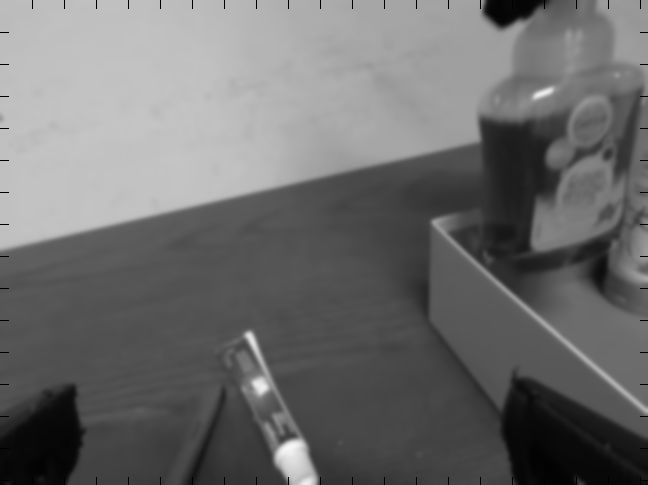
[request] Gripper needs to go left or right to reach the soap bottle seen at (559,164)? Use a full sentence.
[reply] For alignment with the soap bottle seen at (559,164), the direction of travel is right.
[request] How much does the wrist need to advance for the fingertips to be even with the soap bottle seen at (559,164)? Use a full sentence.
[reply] The gripper's remaining advance to be level with the soap bottle seen at (559,164) is 5.8 inches.
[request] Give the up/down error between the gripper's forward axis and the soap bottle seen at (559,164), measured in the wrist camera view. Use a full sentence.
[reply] Looking through the wrist camera, the vertical separation between the gripper's forward line and the soap bottle seen at (559,164) is 0.5 inches up.
